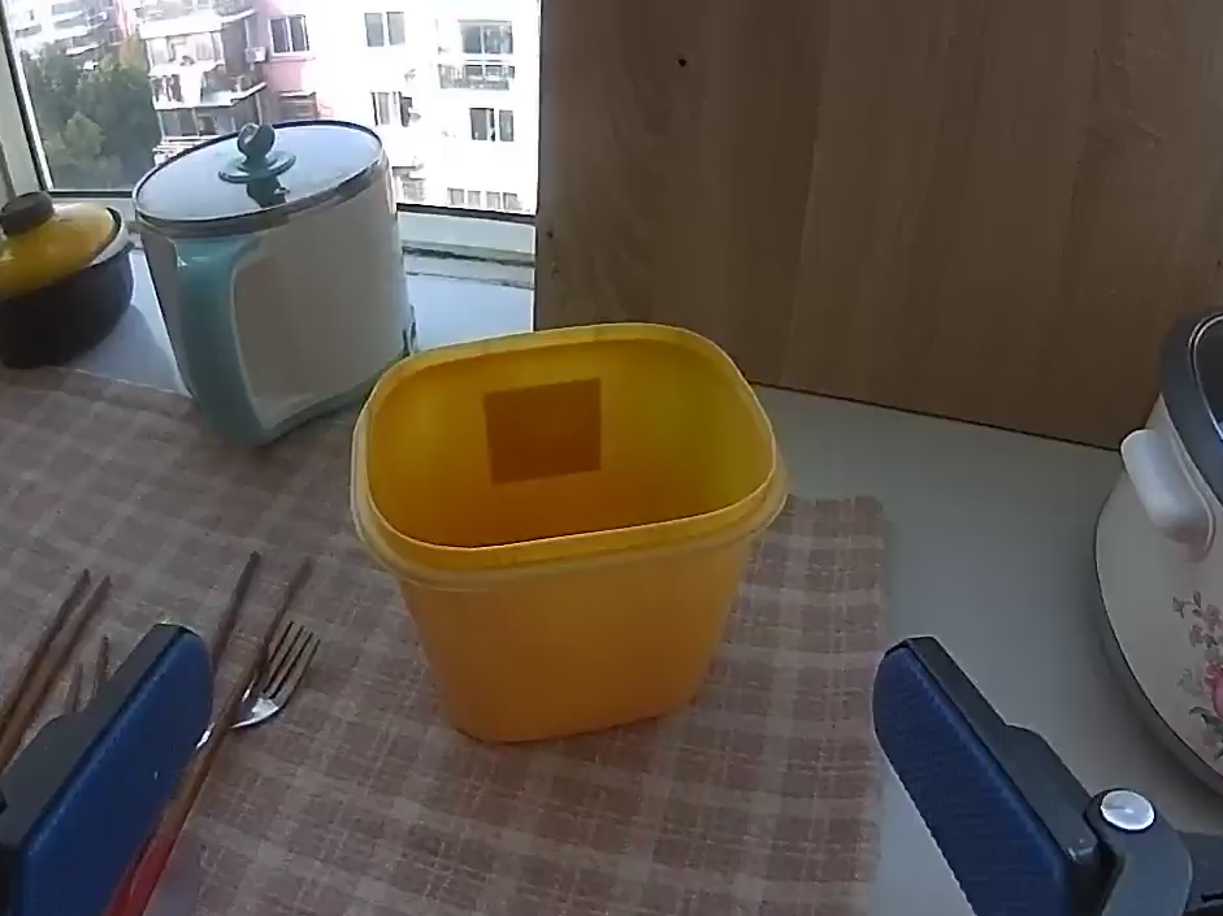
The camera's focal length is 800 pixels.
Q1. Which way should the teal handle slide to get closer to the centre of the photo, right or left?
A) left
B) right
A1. B) right

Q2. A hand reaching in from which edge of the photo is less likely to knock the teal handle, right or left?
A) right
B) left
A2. A) right

